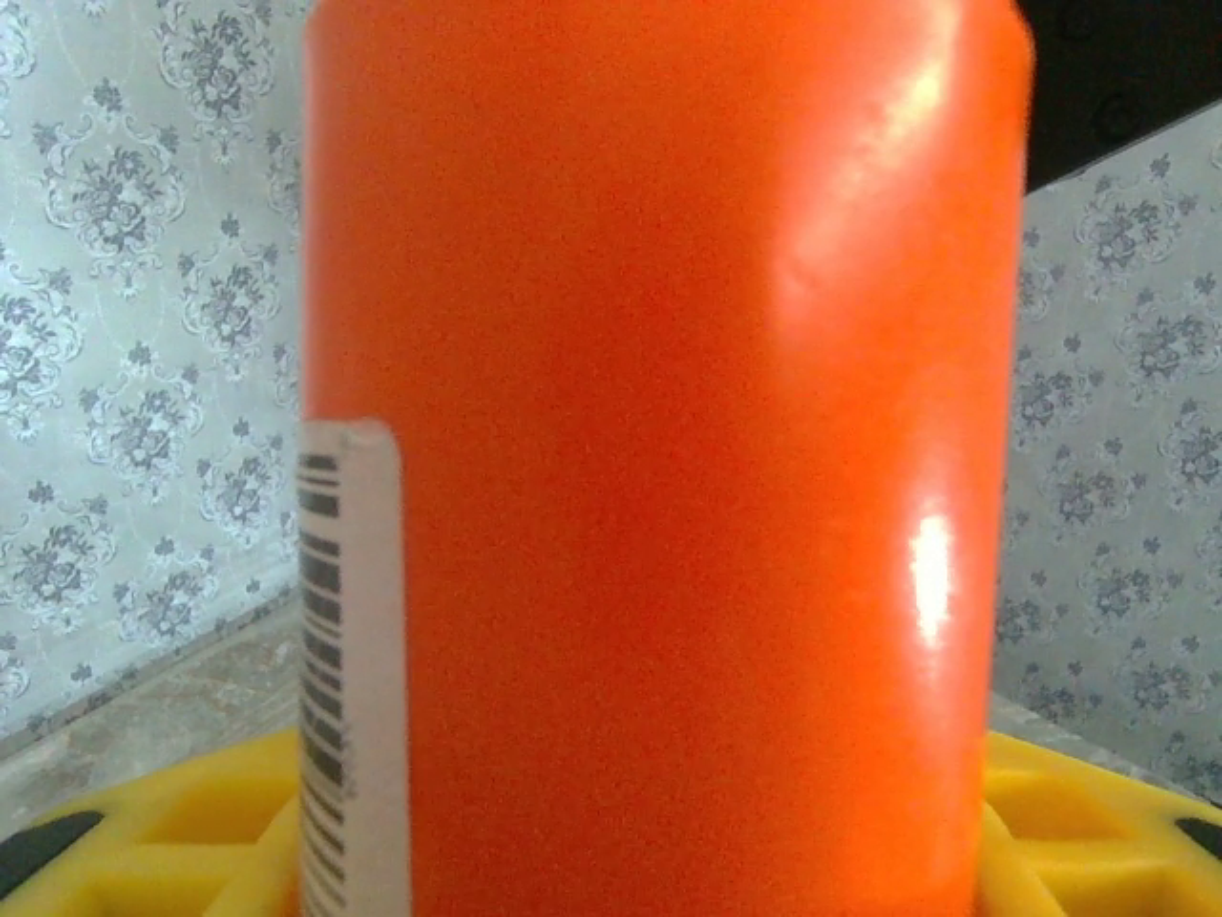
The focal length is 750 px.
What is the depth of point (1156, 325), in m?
0.537
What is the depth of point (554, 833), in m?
0.047
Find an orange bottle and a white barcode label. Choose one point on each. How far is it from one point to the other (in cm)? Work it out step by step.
Orange bottle: at (659, 268), depth ~ 4.3 cm
White barcode label: at (350, 488), depth ~ 4.7 cm
Offset across the image ~ 2.3 cm
Depth offset = 4.7 - 4.3 = 0.4 cm
Total distance = sqrt(offset across the image**2 + depth offset**2) = sqrt(2.3**2 + 0.4**2) = 2.3 cm
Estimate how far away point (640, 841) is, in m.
0.047
